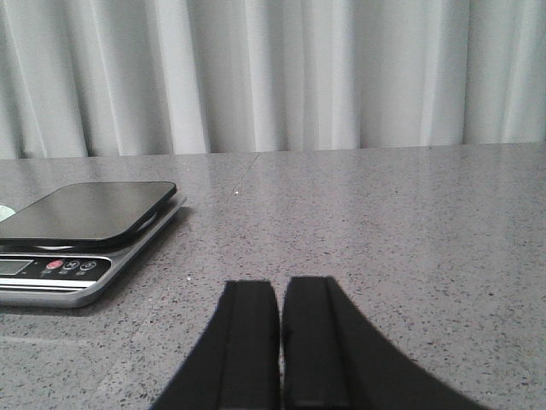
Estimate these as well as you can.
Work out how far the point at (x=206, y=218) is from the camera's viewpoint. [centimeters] 46.4 cm
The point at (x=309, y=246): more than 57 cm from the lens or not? no
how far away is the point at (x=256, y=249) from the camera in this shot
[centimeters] 38.4 cm
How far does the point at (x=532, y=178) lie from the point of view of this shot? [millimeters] 507 mm
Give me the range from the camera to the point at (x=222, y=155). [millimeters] 729 mm
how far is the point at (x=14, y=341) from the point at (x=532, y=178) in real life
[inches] 21.5 in
